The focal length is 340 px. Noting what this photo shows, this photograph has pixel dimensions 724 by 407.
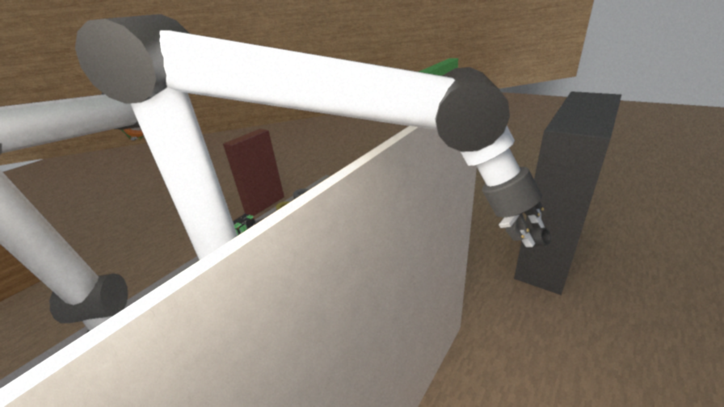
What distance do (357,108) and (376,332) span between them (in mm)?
550

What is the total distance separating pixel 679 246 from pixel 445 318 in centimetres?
156.3

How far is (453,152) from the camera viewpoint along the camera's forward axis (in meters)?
0.904

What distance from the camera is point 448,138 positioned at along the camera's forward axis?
0.431m

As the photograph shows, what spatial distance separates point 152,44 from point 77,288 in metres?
0.630

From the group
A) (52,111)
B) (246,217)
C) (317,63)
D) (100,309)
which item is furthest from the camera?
(246,217)

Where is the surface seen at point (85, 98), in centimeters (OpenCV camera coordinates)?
(-58.6, -22.3, 71.5)

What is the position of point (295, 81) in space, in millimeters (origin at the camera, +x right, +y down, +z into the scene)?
(-79, -145, 401)

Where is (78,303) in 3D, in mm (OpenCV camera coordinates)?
(-622, 219, 741)

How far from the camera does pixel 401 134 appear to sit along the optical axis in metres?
0.668

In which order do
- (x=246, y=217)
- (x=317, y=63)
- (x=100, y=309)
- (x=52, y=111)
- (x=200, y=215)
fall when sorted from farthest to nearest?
(x=246, y=217) → (x=100, y=309) → (x=52, y=111) → (x=200, y=215) → (x=317, y=63)

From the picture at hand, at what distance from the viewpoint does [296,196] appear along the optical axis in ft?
4.490

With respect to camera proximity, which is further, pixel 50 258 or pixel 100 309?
pixel 100 309

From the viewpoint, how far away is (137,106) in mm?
412

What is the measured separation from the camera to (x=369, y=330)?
74.8 cm

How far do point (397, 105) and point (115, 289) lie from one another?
2.627 ft

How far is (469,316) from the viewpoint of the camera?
1.587 metres

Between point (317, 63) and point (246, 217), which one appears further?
point (246, 217)

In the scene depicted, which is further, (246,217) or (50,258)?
(246,217)

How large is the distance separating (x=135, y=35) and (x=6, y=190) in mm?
467

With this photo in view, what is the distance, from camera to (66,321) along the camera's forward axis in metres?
0.758

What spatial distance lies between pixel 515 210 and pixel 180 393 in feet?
1.527

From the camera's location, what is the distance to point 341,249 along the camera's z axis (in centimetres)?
57.5
